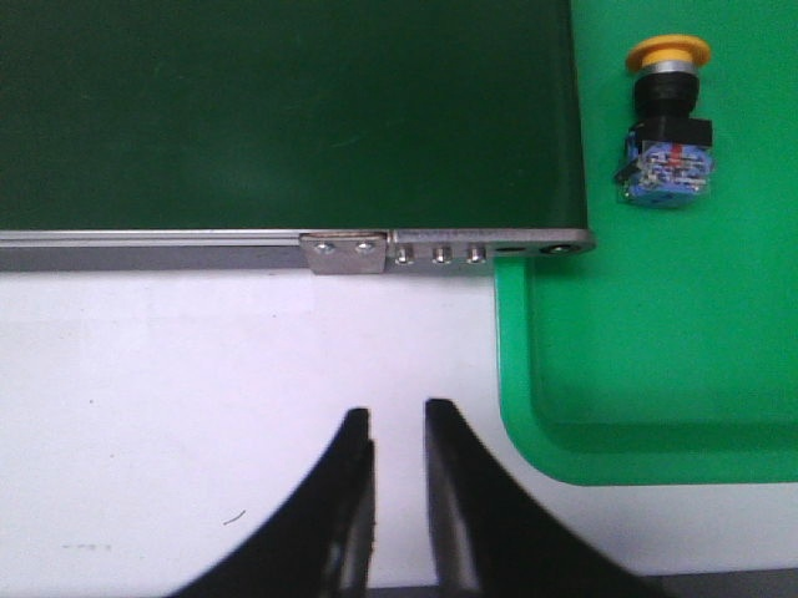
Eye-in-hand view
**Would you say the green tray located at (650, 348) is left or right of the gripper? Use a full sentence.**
Relative to the gripper, the green tray located at (650, 348) is on the right.

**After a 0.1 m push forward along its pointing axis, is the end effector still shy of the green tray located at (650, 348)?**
yes

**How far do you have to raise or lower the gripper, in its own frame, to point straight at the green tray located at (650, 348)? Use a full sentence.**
The up/down move of the end effector in its own frame that lines it up with the green tray located at (650, 348) is 0.062 m down.

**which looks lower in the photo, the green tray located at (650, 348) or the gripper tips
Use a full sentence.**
The gripper tips are lower in the photo.

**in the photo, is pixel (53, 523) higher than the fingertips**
No.

